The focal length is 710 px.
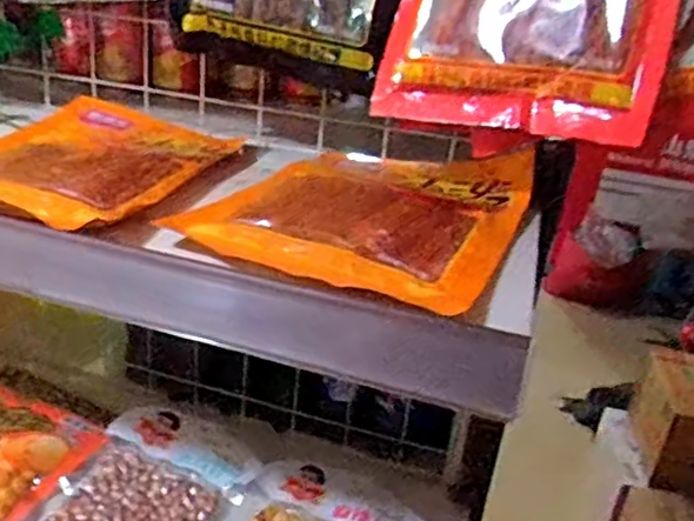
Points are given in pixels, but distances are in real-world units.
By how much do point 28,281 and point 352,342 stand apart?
19.6cm

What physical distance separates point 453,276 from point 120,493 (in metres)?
0.439

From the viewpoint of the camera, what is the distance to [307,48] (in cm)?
57.0

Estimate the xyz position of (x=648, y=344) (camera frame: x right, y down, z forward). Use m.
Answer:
(1.088, 0.304, 2.663)

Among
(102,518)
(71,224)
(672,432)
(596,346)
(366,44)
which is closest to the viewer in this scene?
(71,224)

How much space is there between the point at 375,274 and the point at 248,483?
38.6 centimetres

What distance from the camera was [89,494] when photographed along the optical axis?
0.670m

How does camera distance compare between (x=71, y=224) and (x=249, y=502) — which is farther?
(x=249, y=502)

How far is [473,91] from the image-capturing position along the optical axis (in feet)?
1.690

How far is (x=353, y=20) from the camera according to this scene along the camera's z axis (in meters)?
0.566

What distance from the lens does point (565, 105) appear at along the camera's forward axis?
18.99 inches

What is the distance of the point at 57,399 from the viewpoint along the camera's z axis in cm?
79.3

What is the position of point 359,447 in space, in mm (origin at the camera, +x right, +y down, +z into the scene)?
(14, 220, 834)

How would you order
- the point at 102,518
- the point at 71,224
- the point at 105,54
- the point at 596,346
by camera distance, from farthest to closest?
1. the point at 596,346
2. the point at 105,54
3. the point at 102,518
4. the point at 71,224

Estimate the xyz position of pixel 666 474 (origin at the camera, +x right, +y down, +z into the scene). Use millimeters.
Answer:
(886, 598, 2044)

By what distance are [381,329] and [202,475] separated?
0.435 metres

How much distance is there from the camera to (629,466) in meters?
2.089

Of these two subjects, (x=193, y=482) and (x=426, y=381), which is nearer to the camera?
(x=426, y=381)

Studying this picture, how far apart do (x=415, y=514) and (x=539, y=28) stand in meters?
0.467

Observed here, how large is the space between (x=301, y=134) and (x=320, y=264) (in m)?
0.411

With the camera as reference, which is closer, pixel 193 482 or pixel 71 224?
pixel 71 224

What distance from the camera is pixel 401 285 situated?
410 millimetres

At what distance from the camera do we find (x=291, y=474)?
2.430 feet
